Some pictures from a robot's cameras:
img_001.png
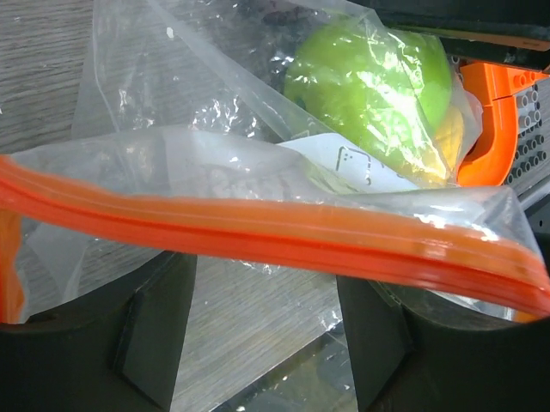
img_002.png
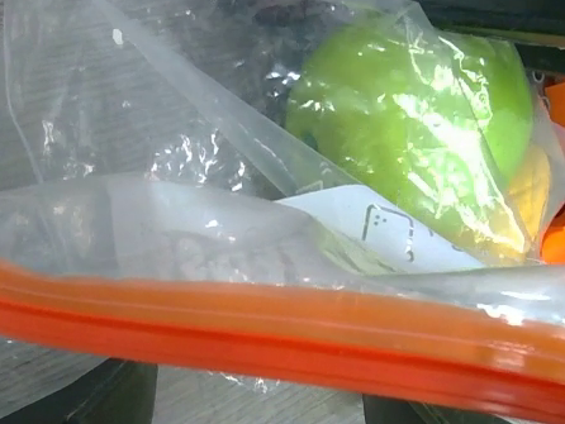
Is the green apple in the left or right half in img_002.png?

Right.

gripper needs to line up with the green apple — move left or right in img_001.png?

Right.

